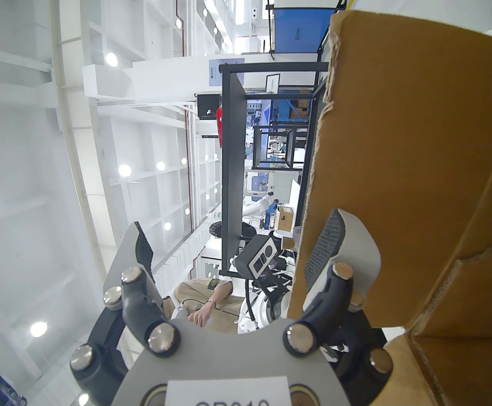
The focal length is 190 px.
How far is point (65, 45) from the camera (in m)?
2.614
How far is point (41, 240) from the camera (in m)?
3.045
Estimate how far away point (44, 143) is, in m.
3.002
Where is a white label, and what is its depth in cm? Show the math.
Location: (255, 391)
Opposite edges: (167, 391), (288, 391)
Span in the image = 288 - 167 = 121 px
Real span ≈ 3.3 cm
Distance = focal length * real span / span in the image = 190 * 3.3 / 121 = 5.2 cm
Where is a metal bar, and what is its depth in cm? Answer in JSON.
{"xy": [267, 67], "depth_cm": 55.4}
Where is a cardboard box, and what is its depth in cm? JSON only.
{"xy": [410, 134], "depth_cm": 11.1}
